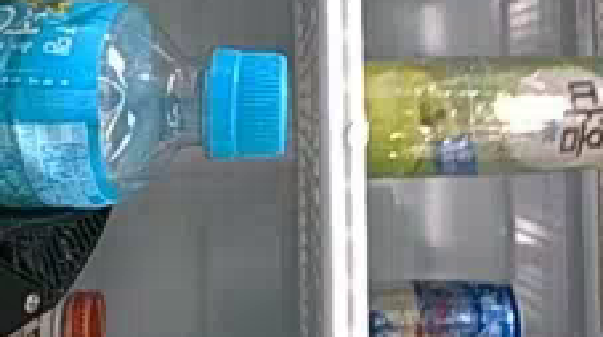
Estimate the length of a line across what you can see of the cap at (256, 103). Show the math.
Real size ~ 2.4 cm
Edges: (203, 103), (288, 103)
Size in the image = 288 - 203 = 85 px
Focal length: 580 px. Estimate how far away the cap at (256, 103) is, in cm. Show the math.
Depth = focal length * real size / size in the image = 580 * 2.4 / 85 = 16.4 cm
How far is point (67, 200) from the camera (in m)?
0.158
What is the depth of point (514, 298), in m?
0.384
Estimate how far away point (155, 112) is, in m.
0.165
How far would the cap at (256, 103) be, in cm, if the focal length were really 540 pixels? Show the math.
Depth = focal length * real size / size in the image = 540 * 2.4 / 85 = 15.2 cm
